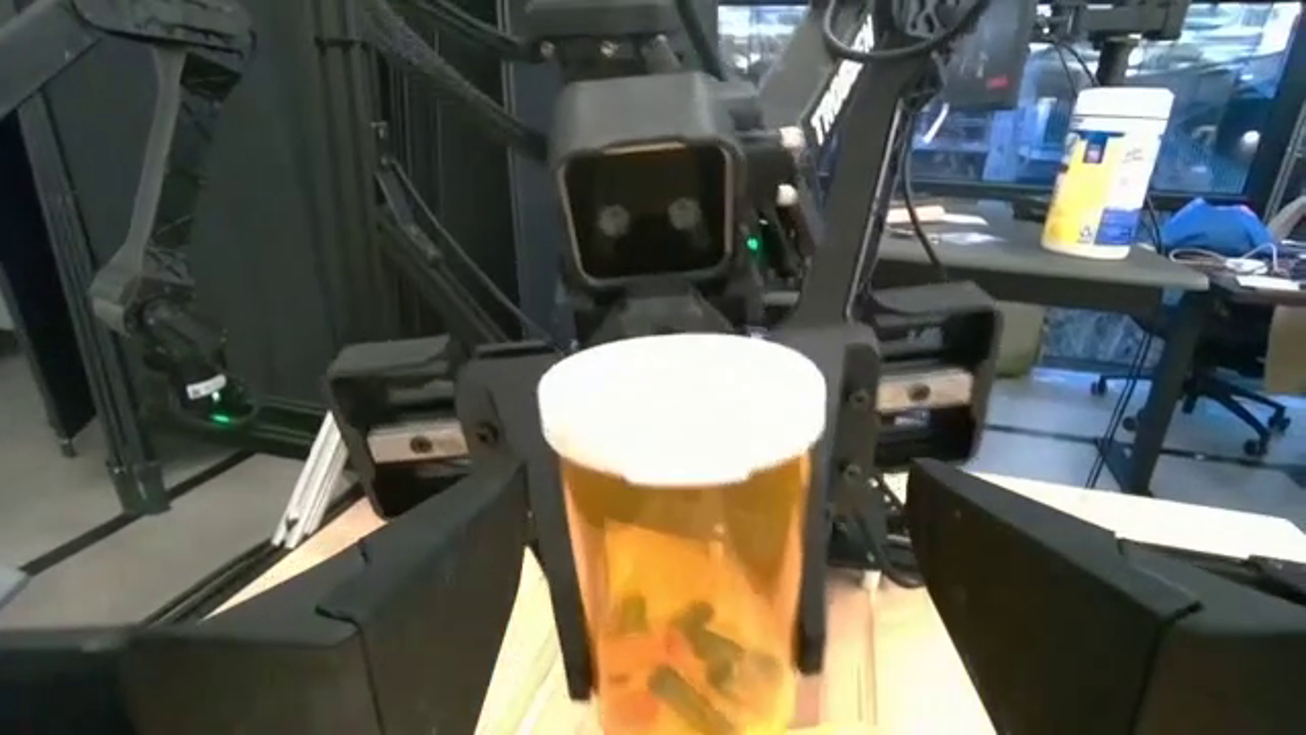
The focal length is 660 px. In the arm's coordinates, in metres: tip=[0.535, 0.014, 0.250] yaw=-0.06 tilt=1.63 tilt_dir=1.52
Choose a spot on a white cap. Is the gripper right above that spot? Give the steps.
White cap: at (674, 409)
Going straight down, the gripper lands at: (730, 480)
Gap right in the picture ≈ -0.010 m
Gap up in the picture ≈ -0.005 m, after correcting for the viewing angle (in raw pixels, the point is above the landing spot)
Picture right, in the arm's axes = (cos(yaw), sin(yaw)) = (cos(-0.06), sin(-0.06)) = (0.998, -0.060)
Picture up, in the arm's axes = (-sin(yaw), cos(yaw)) = (0.060, 0.998)
Move = gap right × picture right + gap up × picture up = -0.010 × (0.998, -0.060) + (-0.005) × (0.060, 0.998) = (-0.010, -0.004) m
Target = tip + move = (0.535, 0.014) + (-0.010, -0.004) = (0.525, 0.010) m
Distance to move = √((-0.010)² + (-0.004)²) = 0.011 m
Lined up (within 0.02 m)? 0.011 < 0.02, so yes
